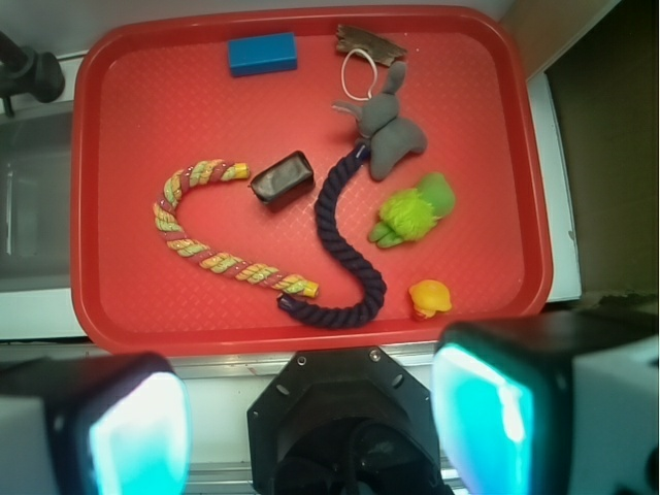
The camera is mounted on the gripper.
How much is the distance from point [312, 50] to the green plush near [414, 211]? Roughly 17.3 centimetres.
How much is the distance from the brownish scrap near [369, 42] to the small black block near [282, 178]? Roughly 15.7 centimetres.
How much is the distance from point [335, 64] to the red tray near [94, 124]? Roughly 21.9 centimetres.
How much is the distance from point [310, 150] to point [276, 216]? Roughly 6.4 centimetres.
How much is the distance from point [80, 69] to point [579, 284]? Roughly 48.4 centimetres.
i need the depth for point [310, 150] 28.9 centimetres or so.
